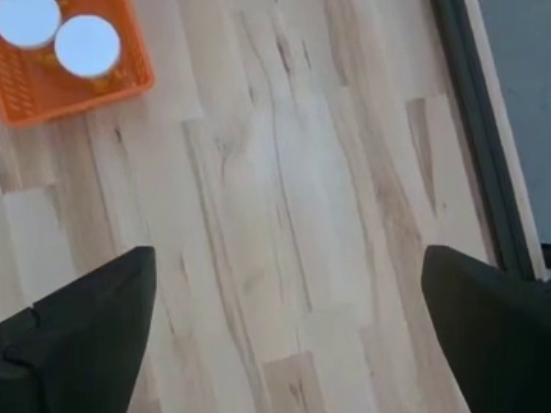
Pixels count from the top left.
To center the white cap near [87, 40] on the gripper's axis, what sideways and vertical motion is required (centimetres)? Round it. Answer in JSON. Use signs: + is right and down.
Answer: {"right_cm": -12, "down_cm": -3}
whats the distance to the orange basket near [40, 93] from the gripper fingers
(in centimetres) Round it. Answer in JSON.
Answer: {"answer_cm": 36}
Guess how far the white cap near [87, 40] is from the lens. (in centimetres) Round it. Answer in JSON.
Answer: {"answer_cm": 35}
